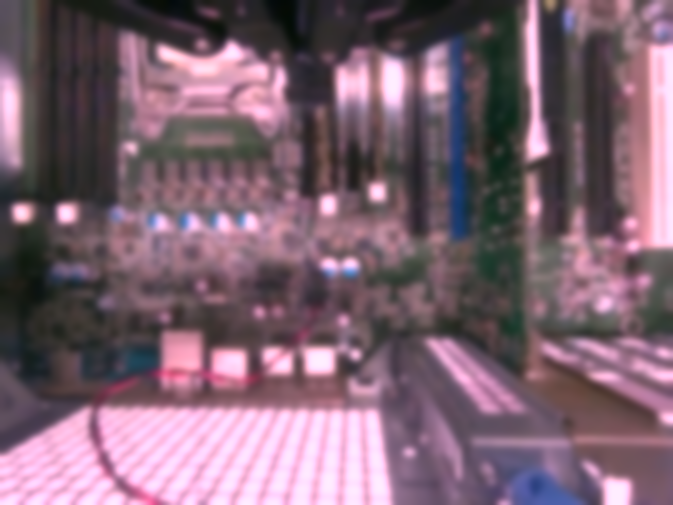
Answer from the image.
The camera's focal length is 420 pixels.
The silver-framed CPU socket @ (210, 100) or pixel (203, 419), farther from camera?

The silver-framed CPU socket @ (210, 100)

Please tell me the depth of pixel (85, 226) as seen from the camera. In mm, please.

190 millimeters

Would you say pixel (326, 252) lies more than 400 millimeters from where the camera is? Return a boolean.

False

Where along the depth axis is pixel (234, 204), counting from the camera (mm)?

194 millimeters

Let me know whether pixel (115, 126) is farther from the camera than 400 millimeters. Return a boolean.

False

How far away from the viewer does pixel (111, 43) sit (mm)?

195 millimeters

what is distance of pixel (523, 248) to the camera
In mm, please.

119 millimeters

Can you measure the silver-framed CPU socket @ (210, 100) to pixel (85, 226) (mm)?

81 millimeters

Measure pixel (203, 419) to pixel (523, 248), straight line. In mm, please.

120 millimeters

